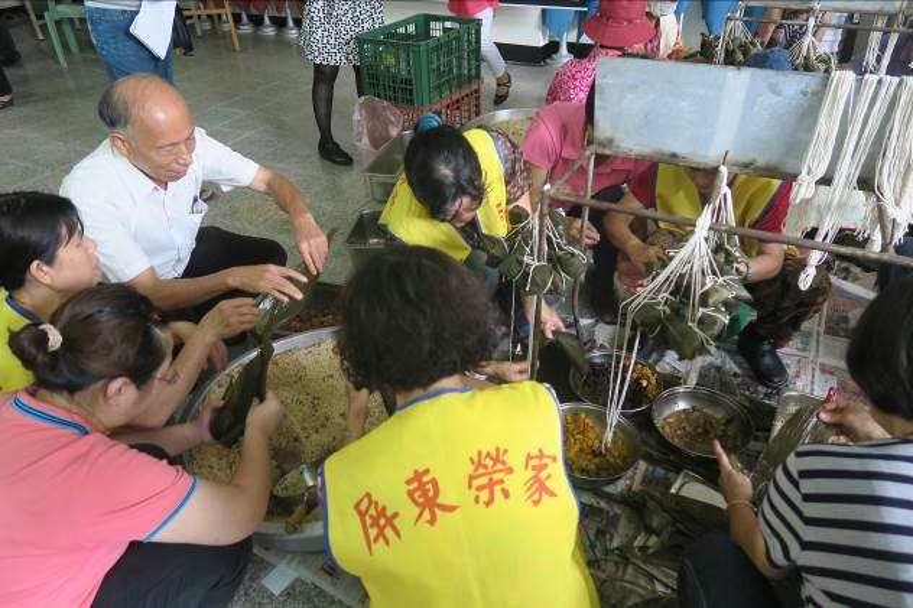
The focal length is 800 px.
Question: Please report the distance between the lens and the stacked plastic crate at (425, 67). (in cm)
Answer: 306.0cm

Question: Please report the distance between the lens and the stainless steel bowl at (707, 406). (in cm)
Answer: 201.7cm

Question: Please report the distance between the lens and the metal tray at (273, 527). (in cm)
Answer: 170.9cm

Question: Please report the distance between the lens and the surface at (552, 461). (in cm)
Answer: 128.1cm

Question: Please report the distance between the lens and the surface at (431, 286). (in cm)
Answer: 131.4cm

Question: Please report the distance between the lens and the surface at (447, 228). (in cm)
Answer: 207.4cm

